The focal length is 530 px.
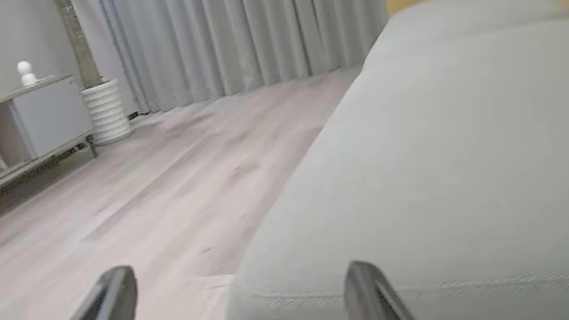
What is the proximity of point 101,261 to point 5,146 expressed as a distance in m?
1.404

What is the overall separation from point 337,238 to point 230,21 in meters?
3.325

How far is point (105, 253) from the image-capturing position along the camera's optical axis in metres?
1.623

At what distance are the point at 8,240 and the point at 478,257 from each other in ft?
6.561

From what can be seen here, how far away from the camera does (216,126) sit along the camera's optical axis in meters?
2.941

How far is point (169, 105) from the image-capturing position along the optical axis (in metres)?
3.988

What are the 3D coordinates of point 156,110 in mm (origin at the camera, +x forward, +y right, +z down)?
(4020, -968, -370)

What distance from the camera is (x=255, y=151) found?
89.16 inches

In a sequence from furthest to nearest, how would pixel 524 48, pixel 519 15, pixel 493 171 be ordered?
pixel 519 15, pixel 524 48, pixel 493 171

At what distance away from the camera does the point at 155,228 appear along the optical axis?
67.43 inches

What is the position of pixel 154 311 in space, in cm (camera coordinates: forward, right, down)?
(118.7, -30.5, 35.7)

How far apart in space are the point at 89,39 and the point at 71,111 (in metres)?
0.974

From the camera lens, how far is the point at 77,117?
293.4 centimetres

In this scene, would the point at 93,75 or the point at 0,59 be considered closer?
the point at 0,59

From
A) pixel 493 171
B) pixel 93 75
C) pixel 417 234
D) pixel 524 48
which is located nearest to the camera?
pixel 417 234

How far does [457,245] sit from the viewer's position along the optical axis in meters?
0.474

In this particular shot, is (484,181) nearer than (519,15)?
Yes

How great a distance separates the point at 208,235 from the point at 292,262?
1042 mm

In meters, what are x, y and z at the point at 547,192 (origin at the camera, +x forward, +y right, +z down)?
(0.503, 0.238, 0.031)

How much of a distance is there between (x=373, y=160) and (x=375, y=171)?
0.130 feet

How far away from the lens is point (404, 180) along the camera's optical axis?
1.955ft

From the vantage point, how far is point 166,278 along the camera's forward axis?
1334 millimetres

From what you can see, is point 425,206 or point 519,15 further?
point 519,15
